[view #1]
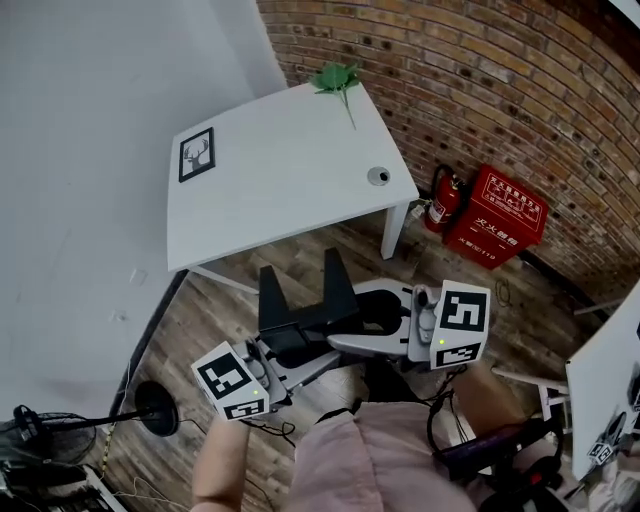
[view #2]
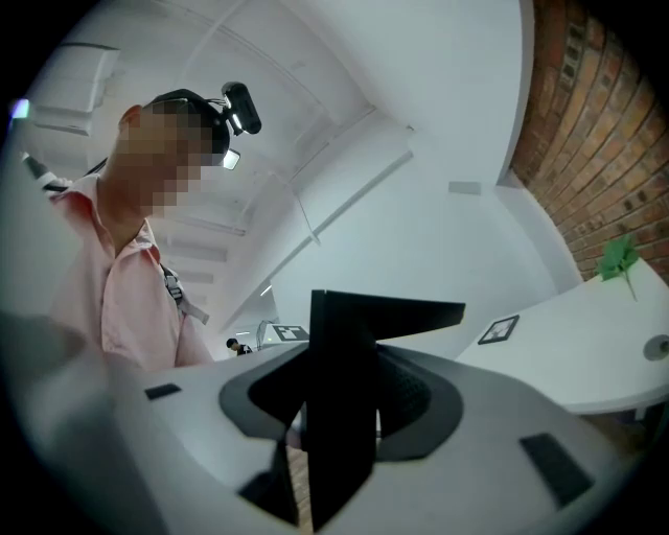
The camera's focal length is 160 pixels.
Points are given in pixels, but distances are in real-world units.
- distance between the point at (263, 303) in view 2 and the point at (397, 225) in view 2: 2.7 m.
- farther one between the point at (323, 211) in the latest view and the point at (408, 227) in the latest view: The point at (323, 211) in the latest view.
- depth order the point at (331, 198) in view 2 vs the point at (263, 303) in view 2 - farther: The point at (263, 303) in view 2.
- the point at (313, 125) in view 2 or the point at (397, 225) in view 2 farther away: The point at (313, 125) in view 2.
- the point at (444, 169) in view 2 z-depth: 0.9 m.
